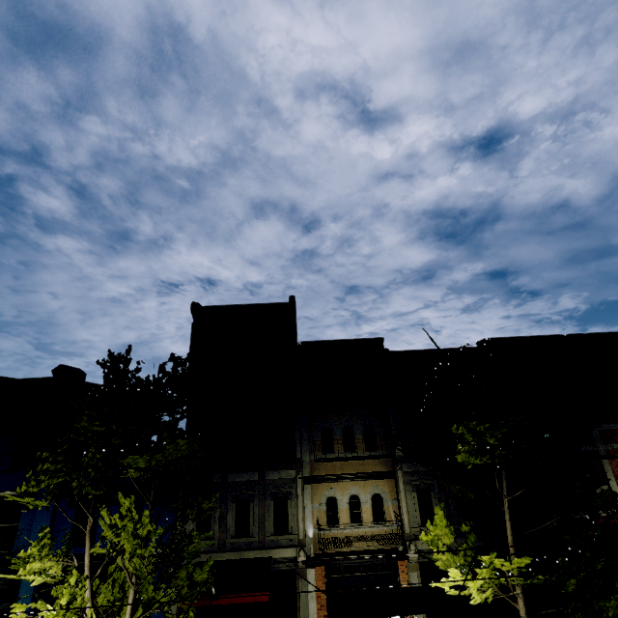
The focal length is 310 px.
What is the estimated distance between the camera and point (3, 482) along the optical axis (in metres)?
13.2

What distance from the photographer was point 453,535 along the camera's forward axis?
10.2 m

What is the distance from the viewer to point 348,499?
1330 centimetres

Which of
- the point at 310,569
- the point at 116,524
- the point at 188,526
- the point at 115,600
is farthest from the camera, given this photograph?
the point at 188,526

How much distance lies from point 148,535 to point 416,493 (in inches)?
406

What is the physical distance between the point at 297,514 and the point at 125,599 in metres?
6.26

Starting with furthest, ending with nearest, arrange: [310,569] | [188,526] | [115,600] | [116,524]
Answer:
[188,526], [310,569], [115,600], [116,524]

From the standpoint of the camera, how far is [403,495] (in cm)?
1305

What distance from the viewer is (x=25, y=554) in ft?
25.7

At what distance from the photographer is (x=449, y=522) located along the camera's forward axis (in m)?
10.6

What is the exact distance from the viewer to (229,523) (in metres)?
12.9

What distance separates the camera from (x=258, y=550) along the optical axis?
1235 centimetres

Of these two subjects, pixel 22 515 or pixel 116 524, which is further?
pixel 22 515

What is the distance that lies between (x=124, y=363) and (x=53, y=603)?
10.9 metres

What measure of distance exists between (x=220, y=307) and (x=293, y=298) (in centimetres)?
373

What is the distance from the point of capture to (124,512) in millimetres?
9984

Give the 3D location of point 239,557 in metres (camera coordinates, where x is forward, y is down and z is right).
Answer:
(12.19, 9.81, -2.72)

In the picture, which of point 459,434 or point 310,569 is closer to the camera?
point 459,434

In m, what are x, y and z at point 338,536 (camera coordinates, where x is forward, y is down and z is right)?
(12.84, 9.45, 1.22)

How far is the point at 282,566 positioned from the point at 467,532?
282 inches

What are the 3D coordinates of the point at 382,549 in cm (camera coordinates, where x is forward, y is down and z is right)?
(1259, 981, 301)

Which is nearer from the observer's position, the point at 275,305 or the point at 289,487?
the point at 289,487

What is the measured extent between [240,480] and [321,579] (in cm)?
483
